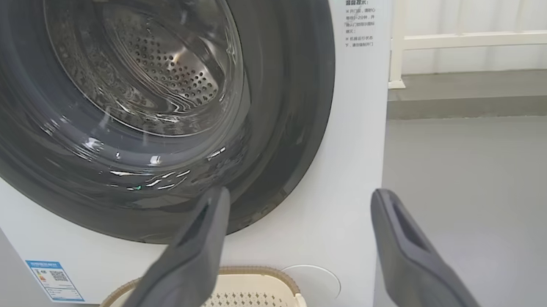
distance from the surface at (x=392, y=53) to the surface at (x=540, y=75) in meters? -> About 0.58 m
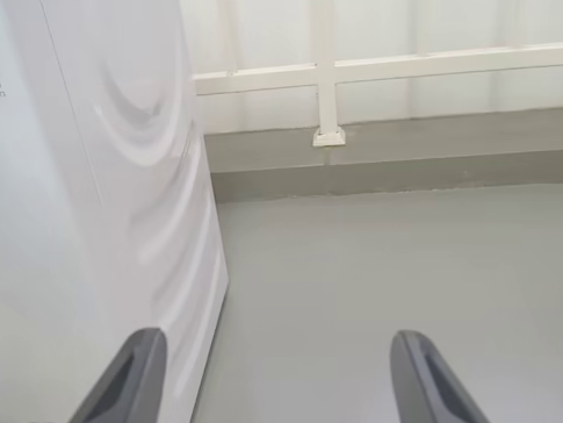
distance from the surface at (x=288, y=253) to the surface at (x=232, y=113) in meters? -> About 0.52 m
